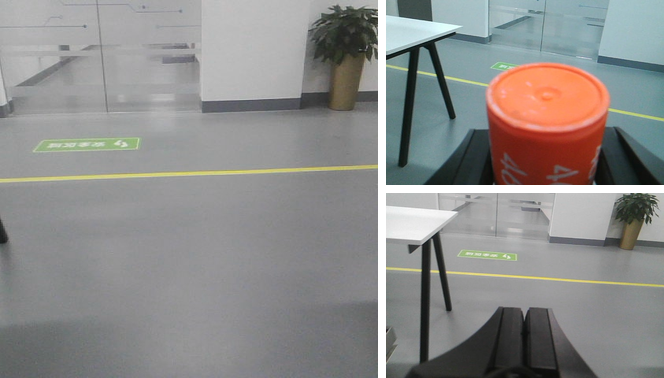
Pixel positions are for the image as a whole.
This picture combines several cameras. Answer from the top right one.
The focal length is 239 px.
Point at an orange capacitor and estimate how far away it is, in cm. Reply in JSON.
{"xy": [549, 130], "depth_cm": 7.0}
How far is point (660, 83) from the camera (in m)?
2.943
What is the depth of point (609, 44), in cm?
334.9
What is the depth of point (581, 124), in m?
0.072
